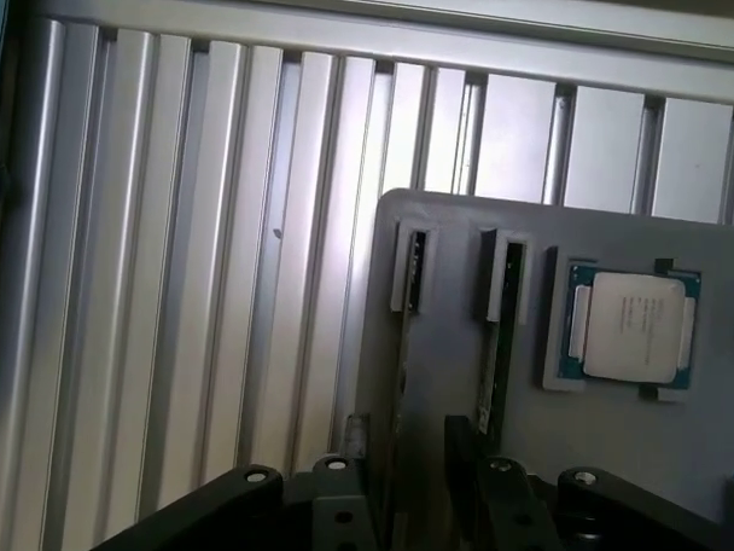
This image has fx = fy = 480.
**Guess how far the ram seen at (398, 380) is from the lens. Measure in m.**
~0.192 metres.

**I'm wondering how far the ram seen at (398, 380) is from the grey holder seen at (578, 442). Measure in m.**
~0.083 metres.

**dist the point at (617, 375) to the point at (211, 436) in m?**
~0.171 metres.

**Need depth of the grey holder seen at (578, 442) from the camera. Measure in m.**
~0.198 metres.

